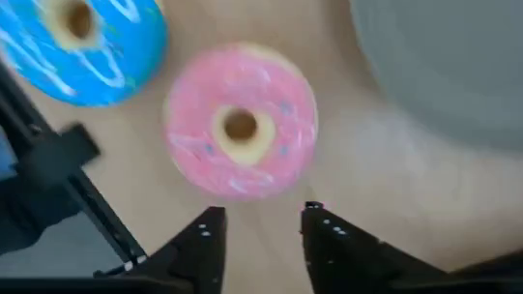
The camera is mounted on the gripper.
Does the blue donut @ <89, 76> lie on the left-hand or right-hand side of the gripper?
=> left
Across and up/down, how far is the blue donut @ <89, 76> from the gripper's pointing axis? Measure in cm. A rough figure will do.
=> left: 8 cm, then up: 4 cm
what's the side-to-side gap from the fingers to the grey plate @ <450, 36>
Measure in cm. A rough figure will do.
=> right: 10 cm
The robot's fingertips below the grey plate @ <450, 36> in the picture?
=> yes
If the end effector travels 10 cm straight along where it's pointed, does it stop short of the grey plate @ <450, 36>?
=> no
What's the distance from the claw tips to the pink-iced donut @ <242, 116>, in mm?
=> around 77 mm
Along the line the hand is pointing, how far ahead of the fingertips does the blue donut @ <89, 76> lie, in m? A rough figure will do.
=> around 0.06 m
